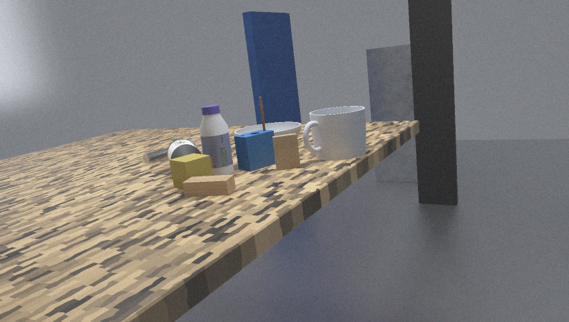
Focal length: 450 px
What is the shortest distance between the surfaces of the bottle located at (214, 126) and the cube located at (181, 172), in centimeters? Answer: 2.2 cm
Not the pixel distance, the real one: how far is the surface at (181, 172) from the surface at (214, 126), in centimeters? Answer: 9.9 cm
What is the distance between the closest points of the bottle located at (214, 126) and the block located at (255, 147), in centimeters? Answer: 0.9 cm
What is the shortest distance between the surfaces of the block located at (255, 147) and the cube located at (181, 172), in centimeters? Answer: 7.4 cm
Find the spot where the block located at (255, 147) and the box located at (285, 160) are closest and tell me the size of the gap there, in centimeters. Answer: 3.3 cm
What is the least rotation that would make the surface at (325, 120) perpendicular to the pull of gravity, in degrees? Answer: 90°
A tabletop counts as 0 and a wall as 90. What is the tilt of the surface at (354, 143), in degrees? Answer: 86°
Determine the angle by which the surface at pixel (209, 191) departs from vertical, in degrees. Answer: 0°
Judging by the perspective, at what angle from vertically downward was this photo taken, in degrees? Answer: 77°
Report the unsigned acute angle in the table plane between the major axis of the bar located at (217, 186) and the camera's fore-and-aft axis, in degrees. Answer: 75°
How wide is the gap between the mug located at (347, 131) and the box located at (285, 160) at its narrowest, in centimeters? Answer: 1.3 cm
